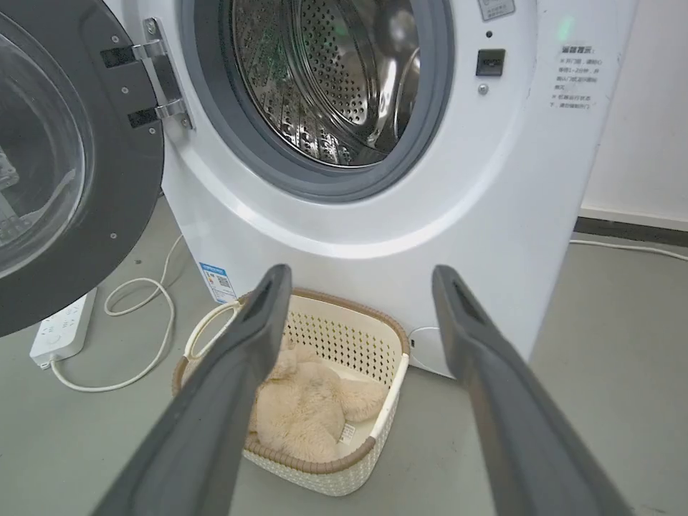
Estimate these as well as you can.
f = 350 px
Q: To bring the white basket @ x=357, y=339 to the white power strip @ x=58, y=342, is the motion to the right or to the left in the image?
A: Left.
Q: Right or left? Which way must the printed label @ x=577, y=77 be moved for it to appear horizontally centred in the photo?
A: Left.
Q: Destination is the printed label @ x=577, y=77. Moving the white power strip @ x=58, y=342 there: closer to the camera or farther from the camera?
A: Closer.
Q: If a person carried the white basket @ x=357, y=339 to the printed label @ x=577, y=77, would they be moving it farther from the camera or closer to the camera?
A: Closer.
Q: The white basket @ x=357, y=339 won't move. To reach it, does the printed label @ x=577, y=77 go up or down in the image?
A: Down.
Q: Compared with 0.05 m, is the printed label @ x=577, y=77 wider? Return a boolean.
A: False
